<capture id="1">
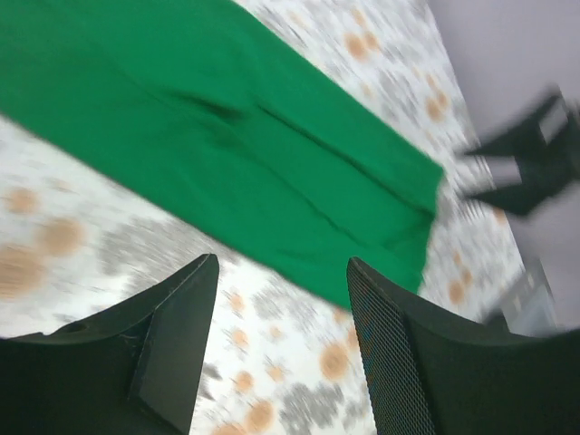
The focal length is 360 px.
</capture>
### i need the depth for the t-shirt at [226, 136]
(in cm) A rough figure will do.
36

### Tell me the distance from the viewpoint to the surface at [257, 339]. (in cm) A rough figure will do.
36

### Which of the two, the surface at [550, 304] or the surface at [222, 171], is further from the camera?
surface at [550, 304]

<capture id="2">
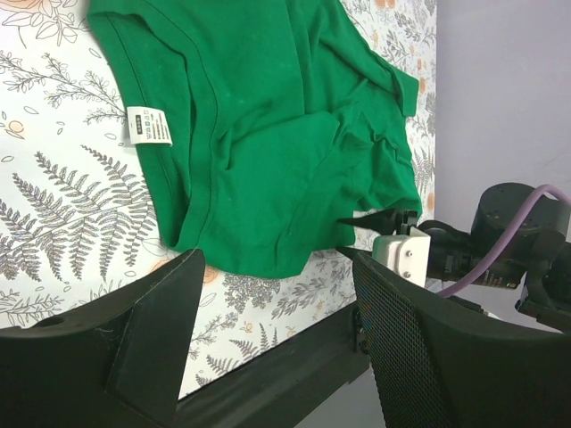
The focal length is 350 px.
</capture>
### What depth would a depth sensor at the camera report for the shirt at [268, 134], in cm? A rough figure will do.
37

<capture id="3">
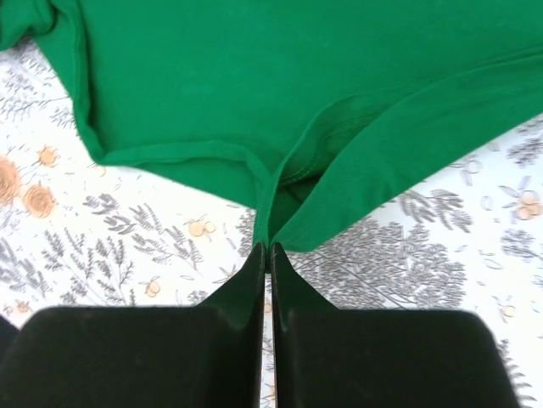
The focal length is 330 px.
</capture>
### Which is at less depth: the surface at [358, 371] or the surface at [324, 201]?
surface at [358, 371]

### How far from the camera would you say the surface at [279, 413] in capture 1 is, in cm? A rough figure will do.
36

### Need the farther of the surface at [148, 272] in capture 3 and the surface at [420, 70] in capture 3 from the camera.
surface at [148, 272] in capture 3

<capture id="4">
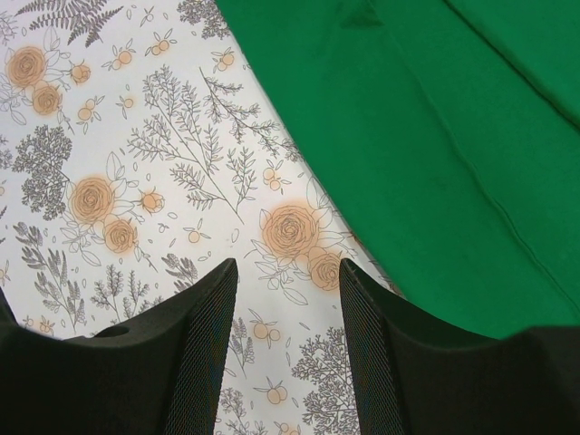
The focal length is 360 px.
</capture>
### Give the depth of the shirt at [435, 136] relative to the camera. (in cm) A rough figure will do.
26

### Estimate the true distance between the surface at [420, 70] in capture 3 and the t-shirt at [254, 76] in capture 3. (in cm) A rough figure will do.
10

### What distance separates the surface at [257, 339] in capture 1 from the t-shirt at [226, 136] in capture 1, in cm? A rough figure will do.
21

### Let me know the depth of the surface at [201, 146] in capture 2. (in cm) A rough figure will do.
31

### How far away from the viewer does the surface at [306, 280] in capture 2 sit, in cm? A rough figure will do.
45

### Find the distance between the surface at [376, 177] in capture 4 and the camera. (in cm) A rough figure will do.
26

